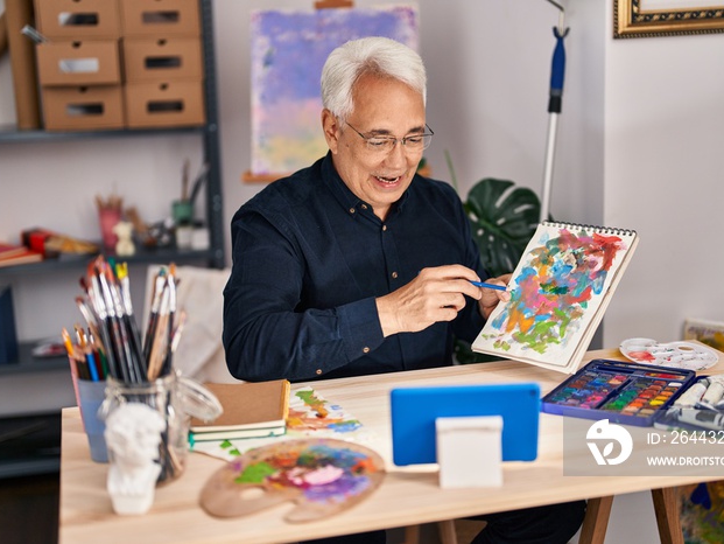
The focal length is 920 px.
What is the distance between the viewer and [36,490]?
3.55 meters

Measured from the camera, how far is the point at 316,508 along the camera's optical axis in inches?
52.1

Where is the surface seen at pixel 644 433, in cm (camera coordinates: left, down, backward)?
(-48, 27, -155)

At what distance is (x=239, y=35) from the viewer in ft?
12.5

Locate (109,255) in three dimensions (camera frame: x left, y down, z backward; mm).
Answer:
(994, -66, -3634)

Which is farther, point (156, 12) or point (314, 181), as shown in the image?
point (156, 12)

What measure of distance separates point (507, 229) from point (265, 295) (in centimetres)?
135

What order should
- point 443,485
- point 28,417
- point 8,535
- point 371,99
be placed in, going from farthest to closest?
point 28,417 > point 8,535 > point 371,99 > point 443,485

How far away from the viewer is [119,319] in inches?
55.8

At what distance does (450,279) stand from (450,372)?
20cm

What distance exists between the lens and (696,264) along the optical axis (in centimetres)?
286

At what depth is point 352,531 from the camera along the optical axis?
4.27 ft

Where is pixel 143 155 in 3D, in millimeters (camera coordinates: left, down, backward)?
(908, -483, -3849)

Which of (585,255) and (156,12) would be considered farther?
(156,12)

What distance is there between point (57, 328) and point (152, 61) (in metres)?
1.21

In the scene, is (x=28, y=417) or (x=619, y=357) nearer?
(x=619, y=357)

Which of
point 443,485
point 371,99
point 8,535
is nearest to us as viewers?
point 443,485

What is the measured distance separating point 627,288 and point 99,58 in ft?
6.66

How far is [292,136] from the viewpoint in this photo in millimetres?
3439

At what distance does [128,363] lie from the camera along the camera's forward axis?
1.41 metres

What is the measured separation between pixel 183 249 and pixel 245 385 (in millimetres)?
2000

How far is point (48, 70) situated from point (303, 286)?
1752mm

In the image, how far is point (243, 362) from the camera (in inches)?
74.9
